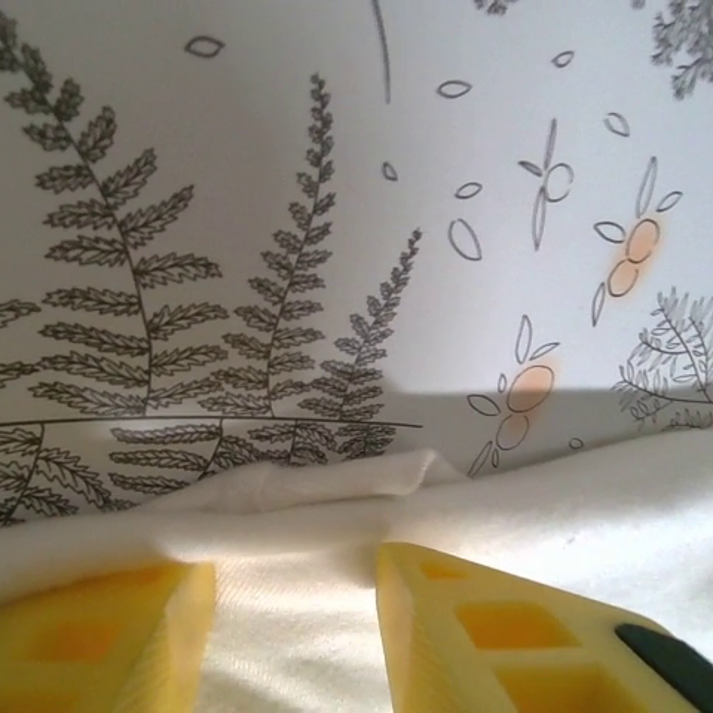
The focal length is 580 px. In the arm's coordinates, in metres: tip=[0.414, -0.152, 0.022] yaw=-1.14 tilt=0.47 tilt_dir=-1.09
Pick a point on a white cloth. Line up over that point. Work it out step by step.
White cloth: at (633, 526)
Going straight down, the gripper lands at: (288, 569)
Offset right in the picture ≈ 0.077 m
Offset up in the picture ≈ -0.014 m (measured parallel to the ground, though from here the point appears above the landing spot)
Picture right, in the arm's axes = (cos(yaw), sin(yaw)) = (cos(-1.14), sin(-1.14)) = (0.418, -0.909)
Picture up, in the arm's axes = (-sin(yaw), cos(yaw)) = (0.909, 0.418)
Move = offset right × picture right + offset up × picture up = 0.077 × (0.418, -0.909) + (-0.014) × (0.909, 0.418) = (0.019, -0.076) m
New position = tip + move = (0.414, -0.152) + (0.019, -0.076) = (0.433, -0.228) m
Distance to move = √(0.019² + (-0.076)²) = 0.078 m
Lined up to begin with (within 0.02 m)? 0.078 ≥ 0.02, so no
